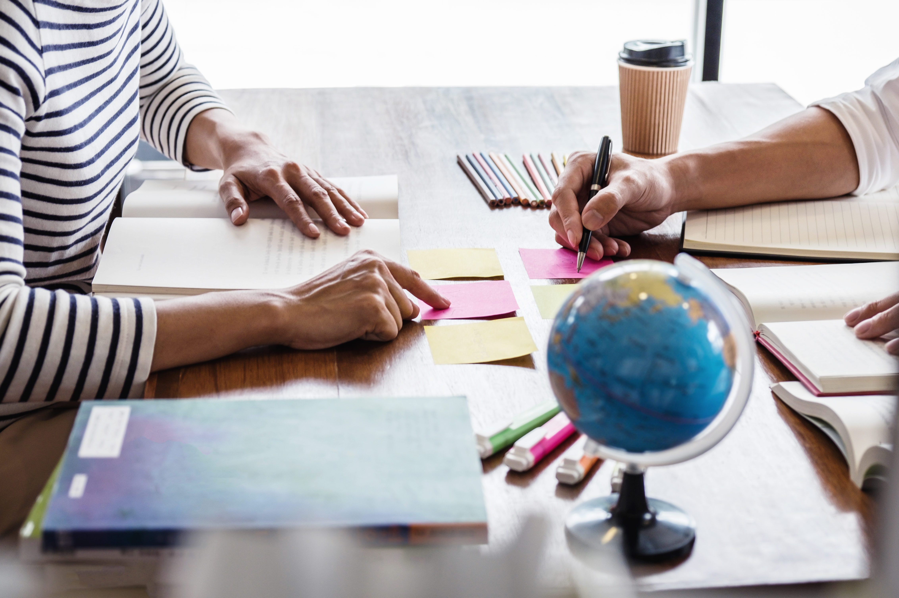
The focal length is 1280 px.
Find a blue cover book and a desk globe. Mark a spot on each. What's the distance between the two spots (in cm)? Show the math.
Blue cover book: pixel (265, 468), depth ≈ 81.5 cm
Desk globe: pixel (649, 388), depth ≈ 74.5 cm
Gap across the image ≈ 23.9 cm
Depth gap = 81.5 - 74.5 = 7.0 cm
Distance = √(gap across the image² + depth gap²) = √(23.9² + 7.0²) = 24.9 cm
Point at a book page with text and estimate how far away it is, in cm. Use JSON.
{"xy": [226, 253], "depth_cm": 116.1}
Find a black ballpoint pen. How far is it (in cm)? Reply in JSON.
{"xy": [595, 187], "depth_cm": 123.2}
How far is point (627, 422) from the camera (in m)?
0.76
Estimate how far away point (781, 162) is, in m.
1.29
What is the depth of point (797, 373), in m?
0.98
